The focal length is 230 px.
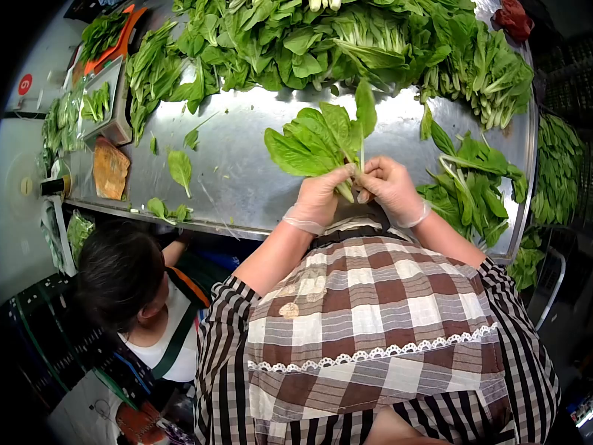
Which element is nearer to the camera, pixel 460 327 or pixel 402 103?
pixel 460 327

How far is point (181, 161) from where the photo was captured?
1.827 feet

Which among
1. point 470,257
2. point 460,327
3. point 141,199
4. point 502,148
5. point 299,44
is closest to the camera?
point 460,327

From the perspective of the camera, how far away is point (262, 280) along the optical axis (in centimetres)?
33.4

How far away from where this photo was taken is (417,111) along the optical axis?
0.420 m

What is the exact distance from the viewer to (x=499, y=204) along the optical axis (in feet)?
1.258

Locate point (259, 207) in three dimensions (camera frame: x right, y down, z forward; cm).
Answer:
(-9.1, -3.6, 55.7)

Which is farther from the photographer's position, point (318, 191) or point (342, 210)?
point (342, 210)

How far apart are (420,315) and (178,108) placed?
0.712 metres

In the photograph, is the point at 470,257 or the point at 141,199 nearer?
the point at 470,257

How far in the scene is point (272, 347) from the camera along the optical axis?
189 mm

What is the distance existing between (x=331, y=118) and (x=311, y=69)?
139mm

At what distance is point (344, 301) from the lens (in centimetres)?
21.6

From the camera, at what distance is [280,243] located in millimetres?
352

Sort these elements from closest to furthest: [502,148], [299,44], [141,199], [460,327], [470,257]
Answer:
[460,327]
[470,257]
[299,44]
[502,148]
[141,199]

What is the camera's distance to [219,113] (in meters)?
0.514

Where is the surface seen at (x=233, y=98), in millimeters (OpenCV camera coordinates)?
(-175, -318, 512)

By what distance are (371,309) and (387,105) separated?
45.7 cm

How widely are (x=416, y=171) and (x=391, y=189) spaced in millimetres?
193

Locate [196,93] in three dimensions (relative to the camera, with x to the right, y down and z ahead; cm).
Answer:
(-27.2, -32.9, 48.0)

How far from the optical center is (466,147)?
0.397 metres

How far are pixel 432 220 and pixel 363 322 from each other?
0.221 m

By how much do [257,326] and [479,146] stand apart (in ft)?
1.900
